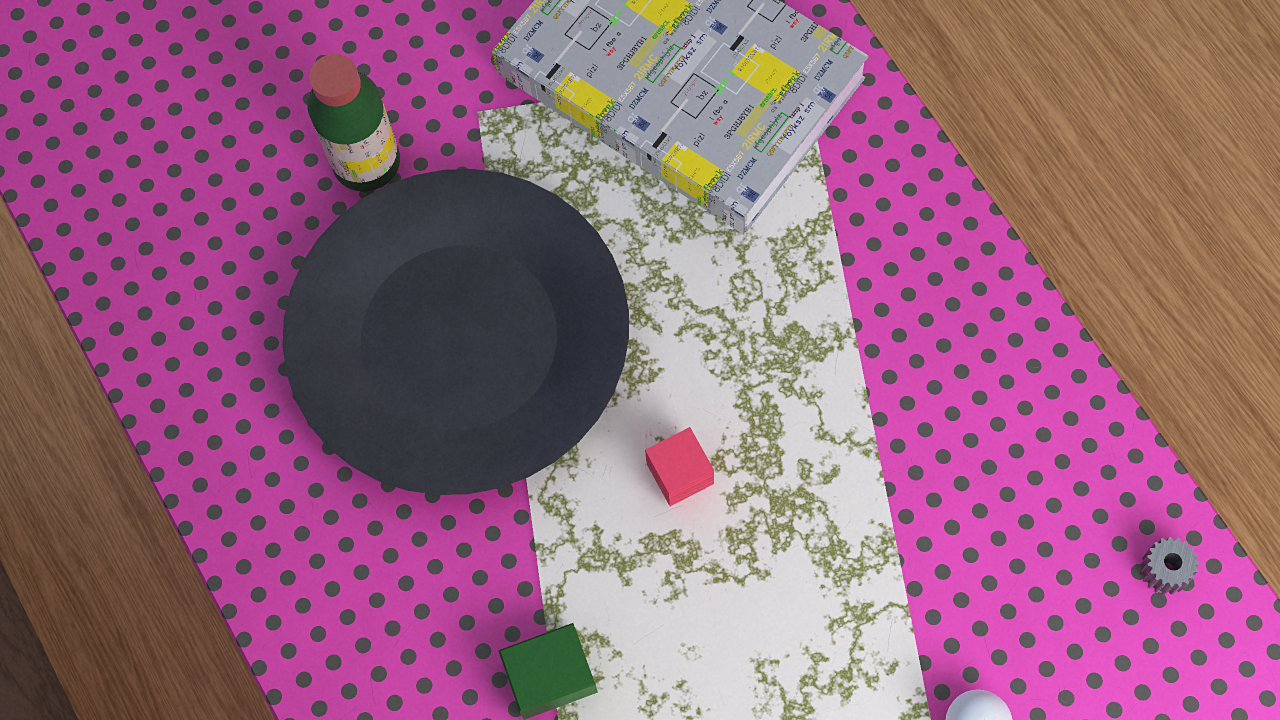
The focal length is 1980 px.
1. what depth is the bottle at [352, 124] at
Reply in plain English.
The camera is 4.1 ft from the bottle at [352, 124].
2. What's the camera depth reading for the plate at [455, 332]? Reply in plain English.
Maybe 4.3 ft.
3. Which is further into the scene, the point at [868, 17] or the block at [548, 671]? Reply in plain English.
The farther one is the point at [868, 17].
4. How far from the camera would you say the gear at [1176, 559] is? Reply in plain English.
Depth: 4.0 ft.
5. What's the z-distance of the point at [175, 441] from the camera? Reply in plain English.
I'd say 4.2 ft.
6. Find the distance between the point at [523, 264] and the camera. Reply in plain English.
Looks like 4.3 ft.
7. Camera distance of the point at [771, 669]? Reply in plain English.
I'd estimate 4.0 ft.
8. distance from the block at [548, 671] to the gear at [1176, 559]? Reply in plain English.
It comes to 1.3 ft.
